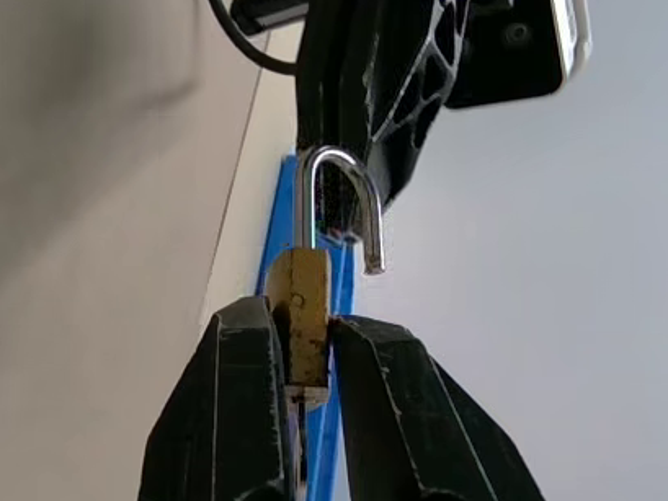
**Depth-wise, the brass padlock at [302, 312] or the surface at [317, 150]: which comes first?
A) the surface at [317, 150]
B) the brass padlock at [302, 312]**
B)

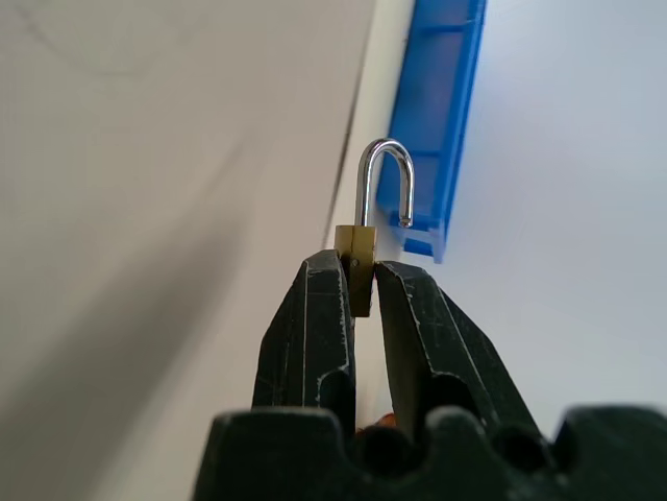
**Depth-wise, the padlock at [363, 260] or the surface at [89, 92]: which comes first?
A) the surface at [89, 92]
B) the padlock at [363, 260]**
A)

